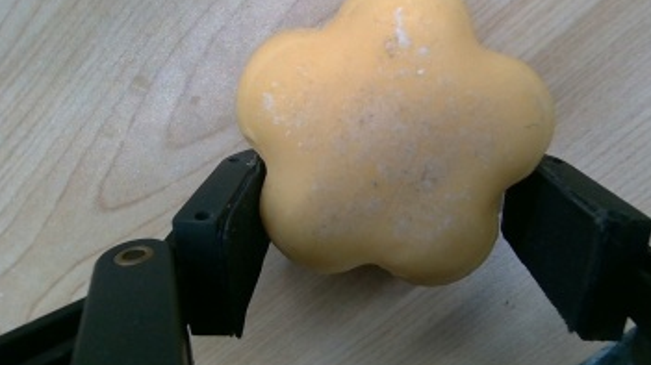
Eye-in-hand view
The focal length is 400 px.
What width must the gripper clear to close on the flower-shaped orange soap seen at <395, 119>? About 5.3cm across.
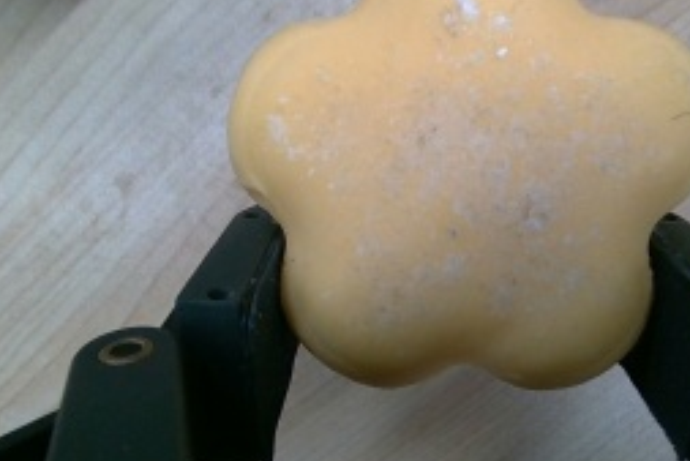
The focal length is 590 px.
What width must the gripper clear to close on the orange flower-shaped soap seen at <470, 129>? About 6.1cm across.
